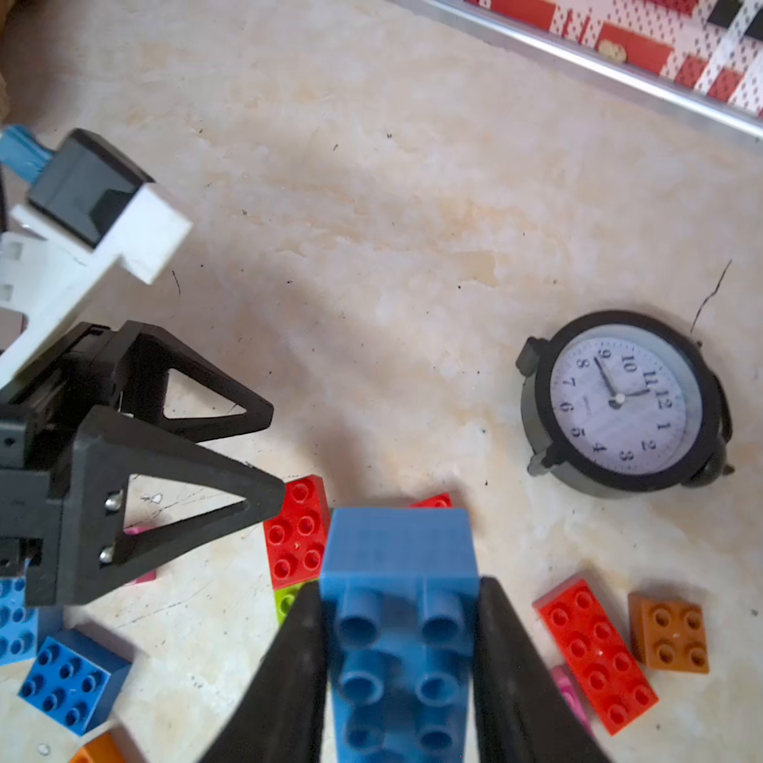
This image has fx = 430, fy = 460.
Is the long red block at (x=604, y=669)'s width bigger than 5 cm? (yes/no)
No
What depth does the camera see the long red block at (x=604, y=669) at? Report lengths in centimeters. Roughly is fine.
23 cm
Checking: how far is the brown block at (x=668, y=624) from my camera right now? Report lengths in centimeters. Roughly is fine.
23 cm
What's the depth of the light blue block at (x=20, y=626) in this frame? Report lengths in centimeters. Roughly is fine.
26 cm
